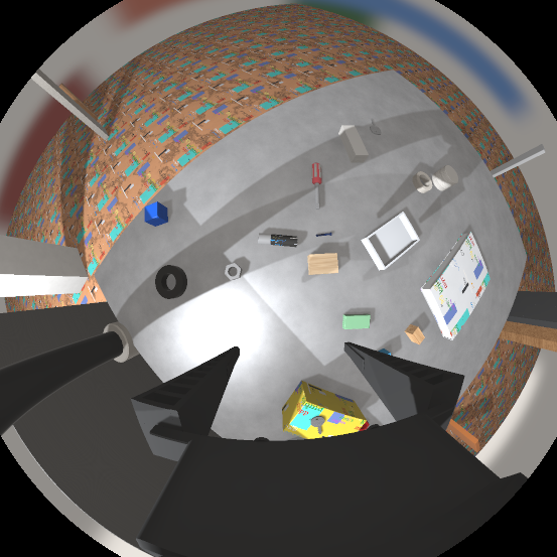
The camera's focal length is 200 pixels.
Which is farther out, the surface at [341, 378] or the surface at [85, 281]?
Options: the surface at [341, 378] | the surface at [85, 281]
the surface at [85, 281]
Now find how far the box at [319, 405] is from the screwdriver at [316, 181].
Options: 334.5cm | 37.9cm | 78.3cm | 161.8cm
37.9cm
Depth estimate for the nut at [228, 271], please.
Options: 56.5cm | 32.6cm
32.6cm
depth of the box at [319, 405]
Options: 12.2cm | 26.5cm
26.5cm
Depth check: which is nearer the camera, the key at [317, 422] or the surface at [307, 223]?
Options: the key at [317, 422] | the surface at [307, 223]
the key at [317, 422]
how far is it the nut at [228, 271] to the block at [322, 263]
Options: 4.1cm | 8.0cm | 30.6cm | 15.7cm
15.7cm
